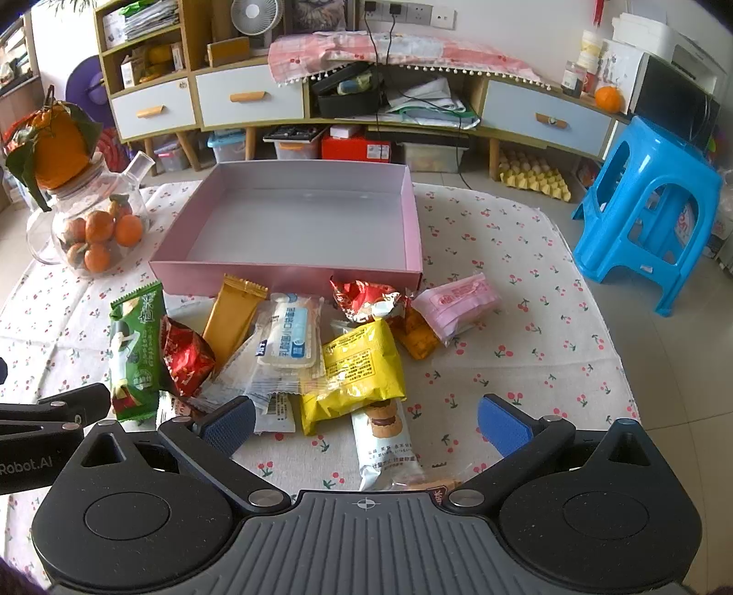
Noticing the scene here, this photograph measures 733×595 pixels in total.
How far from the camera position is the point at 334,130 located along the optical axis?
998mm

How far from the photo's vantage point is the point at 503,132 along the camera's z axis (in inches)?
36.14

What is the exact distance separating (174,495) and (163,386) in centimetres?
19.5

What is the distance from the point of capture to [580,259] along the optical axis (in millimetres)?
831

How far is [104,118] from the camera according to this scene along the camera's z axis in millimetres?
884

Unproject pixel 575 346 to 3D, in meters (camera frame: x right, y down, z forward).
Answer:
(0.200, 0.029, 0.284)

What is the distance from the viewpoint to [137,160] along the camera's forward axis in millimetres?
322

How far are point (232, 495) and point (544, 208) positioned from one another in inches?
48.02

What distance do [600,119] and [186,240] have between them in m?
1.221

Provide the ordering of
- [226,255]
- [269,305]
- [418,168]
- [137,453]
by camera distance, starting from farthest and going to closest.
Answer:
[418,168] → [226,255] → [269,305] → [137,453]

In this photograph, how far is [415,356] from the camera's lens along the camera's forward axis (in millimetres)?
269

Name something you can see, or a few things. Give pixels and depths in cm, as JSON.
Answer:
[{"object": "blue plastic stool", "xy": [651, 215], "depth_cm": 77.3}, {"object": "white-blue pack", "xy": [291, 337], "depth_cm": 23.0}, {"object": "gold bar", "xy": [234, 316], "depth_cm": 25.6}, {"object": "white biscuit pack", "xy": [385, 440], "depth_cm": 20.7}, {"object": "empty pink box", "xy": [284, 273], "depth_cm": 27.7}, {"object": "pink pack", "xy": [458, 305], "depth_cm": 26.4}]

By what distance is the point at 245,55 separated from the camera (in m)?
0.792

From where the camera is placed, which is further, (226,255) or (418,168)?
(418,168)

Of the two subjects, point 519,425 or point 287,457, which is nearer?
point 519,425

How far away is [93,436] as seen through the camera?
6.4 centimetres

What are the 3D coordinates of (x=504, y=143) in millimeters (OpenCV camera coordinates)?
(530, -665, 1129)

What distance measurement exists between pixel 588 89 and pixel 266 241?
1.236 m
